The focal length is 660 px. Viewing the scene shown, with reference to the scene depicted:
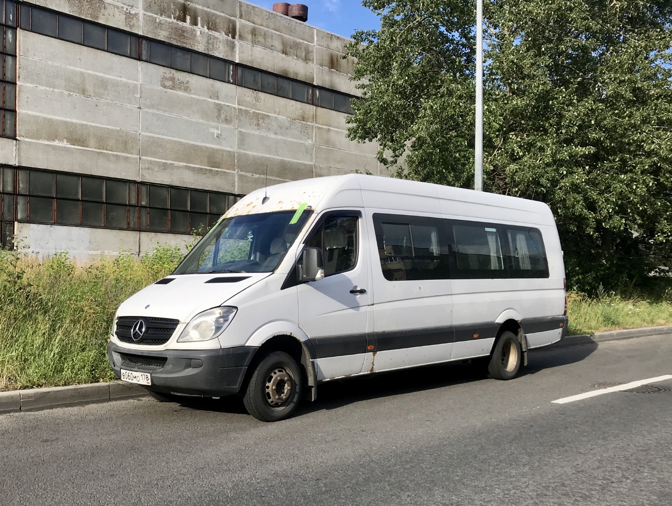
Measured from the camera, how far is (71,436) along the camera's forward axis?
5.73 metres

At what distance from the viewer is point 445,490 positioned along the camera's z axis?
4.35m

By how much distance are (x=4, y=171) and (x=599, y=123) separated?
61.6 ft

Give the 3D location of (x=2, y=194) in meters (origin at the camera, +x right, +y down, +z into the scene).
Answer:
(-11.28, -1.97, 22.28)

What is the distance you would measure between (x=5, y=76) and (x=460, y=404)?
20.8 meters

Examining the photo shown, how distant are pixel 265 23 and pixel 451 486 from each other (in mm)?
27647

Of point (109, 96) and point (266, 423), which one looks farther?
point (109, 96)

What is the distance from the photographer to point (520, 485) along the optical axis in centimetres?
447

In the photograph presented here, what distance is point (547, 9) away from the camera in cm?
1633

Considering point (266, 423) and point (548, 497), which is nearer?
point (548, 497)

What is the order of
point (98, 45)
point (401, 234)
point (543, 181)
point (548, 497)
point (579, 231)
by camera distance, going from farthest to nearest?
point (98, 45) > point (579, 231) > point (543, 181) > point (401, 234) > point (548, 497)

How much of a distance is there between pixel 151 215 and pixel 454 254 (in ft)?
64.5

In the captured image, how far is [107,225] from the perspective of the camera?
24609 mm

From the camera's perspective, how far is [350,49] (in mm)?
20656

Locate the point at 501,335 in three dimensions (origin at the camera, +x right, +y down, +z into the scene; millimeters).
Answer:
(2299, 1147, 9156)

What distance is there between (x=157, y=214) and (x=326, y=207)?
67.0 ft

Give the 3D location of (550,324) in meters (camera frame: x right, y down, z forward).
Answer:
(3.25, 1.09, 9.98)

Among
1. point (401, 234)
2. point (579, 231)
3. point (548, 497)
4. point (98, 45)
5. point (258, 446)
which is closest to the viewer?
point (548, 497)

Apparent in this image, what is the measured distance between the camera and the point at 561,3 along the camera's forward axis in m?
16.3

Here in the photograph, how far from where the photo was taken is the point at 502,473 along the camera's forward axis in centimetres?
473

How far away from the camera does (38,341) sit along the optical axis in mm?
7723

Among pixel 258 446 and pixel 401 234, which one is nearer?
pixel 258 446

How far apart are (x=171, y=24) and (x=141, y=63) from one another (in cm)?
216
